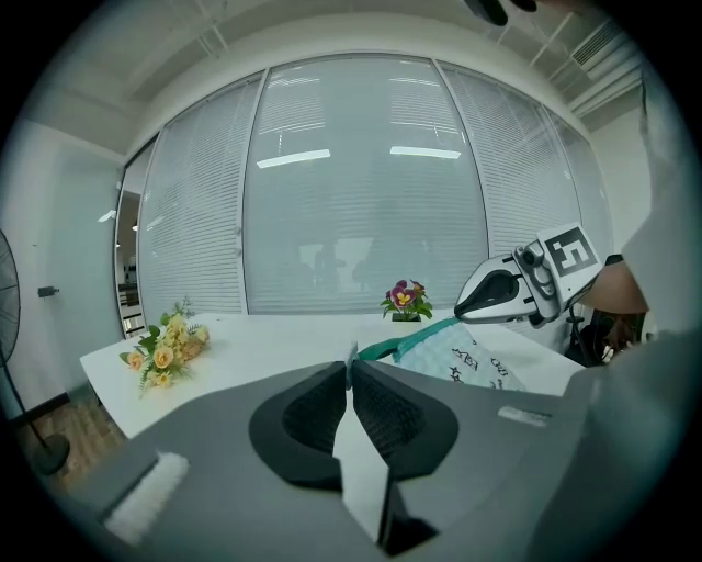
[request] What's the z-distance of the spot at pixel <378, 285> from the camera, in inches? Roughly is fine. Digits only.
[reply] 25
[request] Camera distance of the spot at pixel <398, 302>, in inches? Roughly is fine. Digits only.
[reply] 13
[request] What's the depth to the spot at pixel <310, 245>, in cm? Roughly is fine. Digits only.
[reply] 64
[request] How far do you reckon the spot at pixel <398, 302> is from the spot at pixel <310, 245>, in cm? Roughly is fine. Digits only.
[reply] 44
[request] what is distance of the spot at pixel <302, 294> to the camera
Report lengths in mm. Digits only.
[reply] 661
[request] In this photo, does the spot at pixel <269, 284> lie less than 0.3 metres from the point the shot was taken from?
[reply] No.
